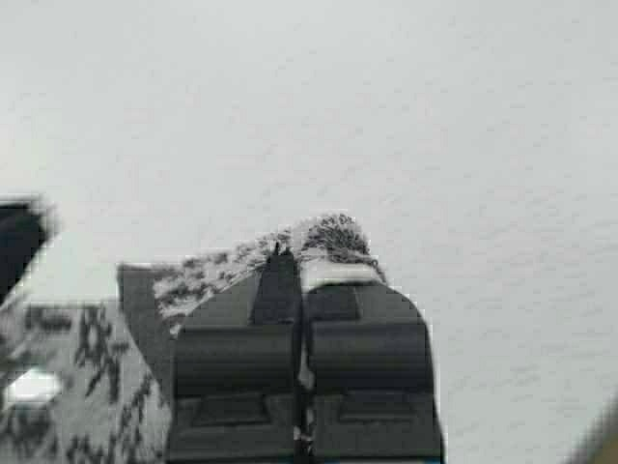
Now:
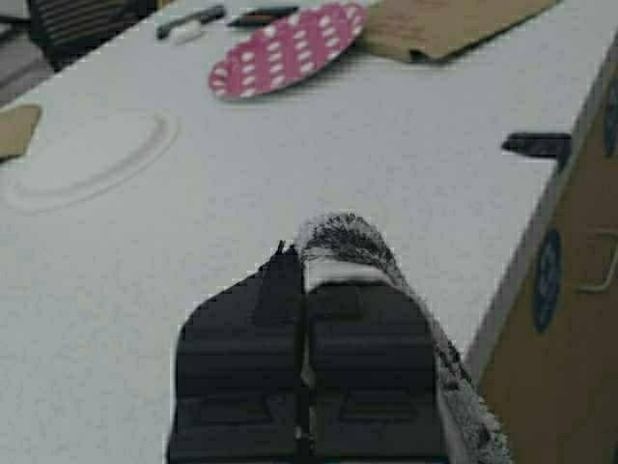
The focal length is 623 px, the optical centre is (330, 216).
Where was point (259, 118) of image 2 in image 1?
out of view
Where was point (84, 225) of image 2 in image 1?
out of view
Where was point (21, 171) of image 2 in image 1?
out of view
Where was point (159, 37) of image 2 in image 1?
out of view
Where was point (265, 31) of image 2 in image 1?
out of view
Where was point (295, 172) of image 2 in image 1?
out of view
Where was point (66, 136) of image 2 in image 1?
out of view
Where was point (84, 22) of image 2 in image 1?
out of view
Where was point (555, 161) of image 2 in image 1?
out of view
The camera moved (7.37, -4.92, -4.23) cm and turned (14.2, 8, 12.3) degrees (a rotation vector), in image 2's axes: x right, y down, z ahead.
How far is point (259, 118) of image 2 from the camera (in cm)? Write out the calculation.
In image 1: out of view, so can't triangulate
Depth ≈ 66.0 cm
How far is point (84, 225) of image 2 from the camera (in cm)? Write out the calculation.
In image 1: out of view, so can't triangulate
Depth ≈ 57.3 cm
